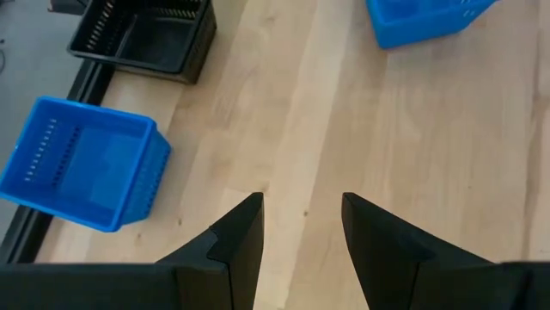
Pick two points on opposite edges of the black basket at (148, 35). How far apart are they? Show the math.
Actual span: about 15.3 cm
Edge pixels: (82, 17), (210, 44)
Apparent span = sqrt((210 - 82)^2 + (44 - 17)^2) = 131 px
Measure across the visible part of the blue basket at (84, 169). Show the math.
Actual span: about 15.0 cm
Edge pixels: (19, 139), (158, 185)
Apparent span = sqrt((158 - 19)^2 + (185 - 139)^2) = 146 px
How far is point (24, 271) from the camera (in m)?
0.035
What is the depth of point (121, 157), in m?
0.332
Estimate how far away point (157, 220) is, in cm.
31.0
